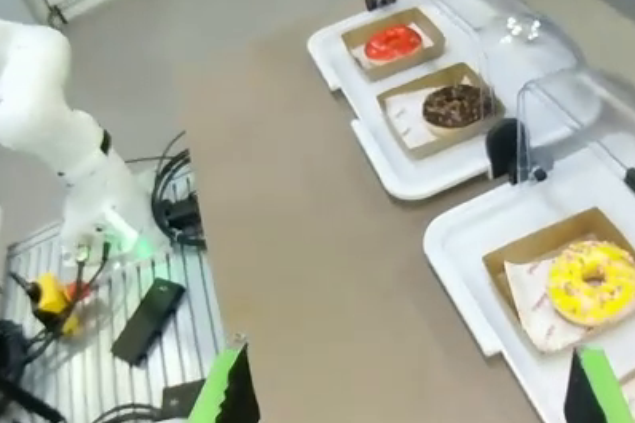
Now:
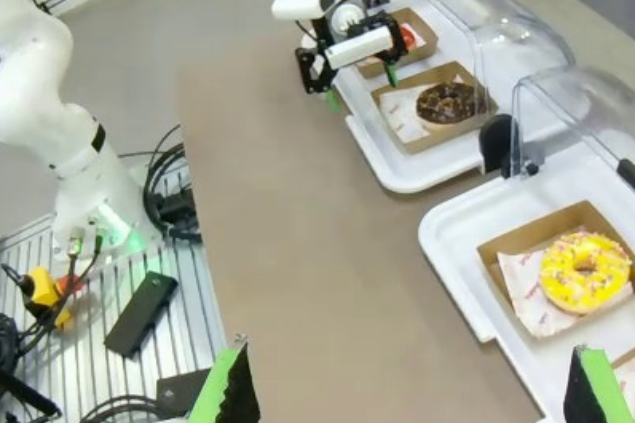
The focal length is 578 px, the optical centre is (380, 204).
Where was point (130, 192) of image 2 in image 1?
[137, 198]
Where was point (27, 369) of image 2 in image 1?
[35, 376]
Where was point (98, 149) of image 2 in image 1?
[105, 155]
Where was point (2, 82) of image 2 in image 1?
[7, 87]
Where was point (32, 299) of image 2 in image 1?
[40, 306]
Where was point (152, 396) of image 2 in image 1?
[157, 405]
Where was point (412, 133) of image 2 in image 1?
[418, 137]
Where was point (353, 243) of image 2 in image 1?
[357, 251]
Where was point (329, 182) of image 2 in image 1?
[334, 189]
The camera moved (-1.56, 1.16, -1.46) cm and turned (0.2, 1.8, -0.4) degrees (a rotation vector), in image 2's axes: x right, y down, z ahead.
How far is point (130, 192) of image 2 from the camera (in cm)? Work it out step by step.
Match in image 1: (137, 198)
Lens distortion: too large to triangulate
Depth by eye ~ 96.7 cm
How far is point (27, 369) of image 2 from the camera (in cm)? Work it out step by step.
Match in image 1: (35, 376)
Lens distortion: too large to triangulate
Depth by eye ~ 83.0 cm
